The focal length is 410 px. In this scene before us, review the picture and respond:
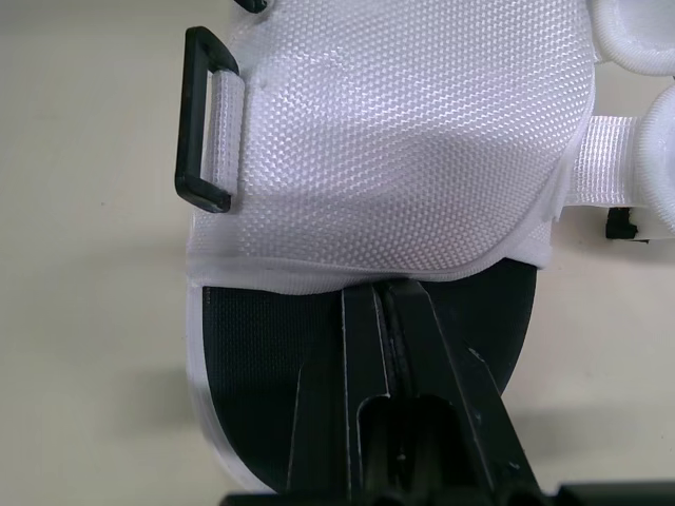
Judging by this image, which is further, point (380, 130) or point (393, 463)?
point (380, 130)

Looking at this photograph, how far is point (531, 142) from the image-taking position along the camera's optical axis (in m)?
0.092

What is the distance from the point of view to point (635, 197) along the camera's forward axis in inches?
3.96

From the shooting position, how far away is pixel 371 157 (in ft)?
0.277

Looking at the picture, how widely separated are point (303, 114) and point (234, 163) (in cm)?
1.7

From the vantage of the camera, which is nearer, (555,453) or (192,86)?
(192,86)

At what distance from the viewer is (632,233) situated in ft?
0.518

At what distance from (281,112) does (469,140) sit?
0.041 meters

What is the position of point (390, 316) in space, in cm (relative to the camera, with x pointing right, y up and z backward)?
(0.9, -1.1, -7.6)

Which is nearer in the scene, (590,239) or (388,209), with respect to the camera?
(388,209)

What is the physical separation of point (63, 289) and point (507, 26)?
0.124 metres

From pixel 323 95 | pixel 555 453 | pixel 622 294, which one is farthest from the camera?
pixel 622 294

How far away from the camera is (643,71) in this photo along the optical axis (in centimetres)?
10.3

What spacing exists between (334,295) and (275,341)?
0.71 inches

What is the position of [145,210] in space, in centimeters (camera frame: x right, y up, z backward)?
(-5.4, 1.3, -11.3)

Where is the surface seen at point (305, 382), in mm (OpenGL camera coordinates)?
(-5, -20, -66)

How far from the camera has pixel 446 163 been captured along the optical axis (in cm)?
8.8

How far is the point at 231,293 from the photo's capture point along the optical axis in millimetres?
95

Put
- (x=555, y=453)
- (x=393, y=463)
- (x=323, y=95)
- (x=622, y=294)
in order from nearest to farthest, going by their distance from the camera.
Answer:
1. (x=393, y=463)
2. (x=323, y=95)
3. (x=555, y=453)
4. (x=622, y=294)

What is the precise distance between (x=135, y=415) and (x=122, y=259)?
0.129 ft

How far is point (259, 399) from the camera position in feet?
0.320

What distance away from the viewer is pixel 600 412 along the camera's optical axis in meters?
0.137

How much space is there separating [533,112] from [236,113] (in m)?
0.065
